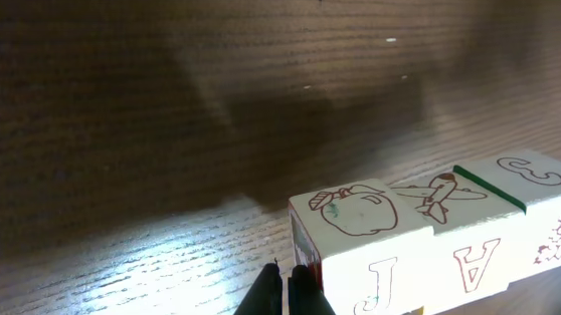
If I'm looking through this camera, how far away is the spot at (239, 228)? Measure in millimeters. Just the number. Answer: 117
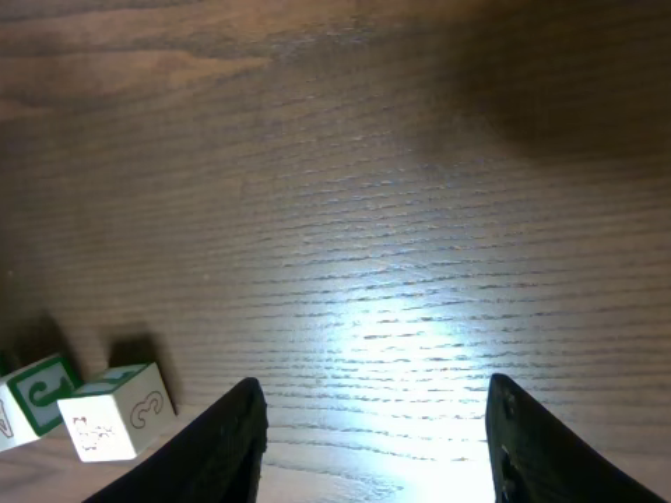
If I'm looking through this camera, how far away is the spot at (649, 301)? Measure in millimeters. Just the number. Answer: 148
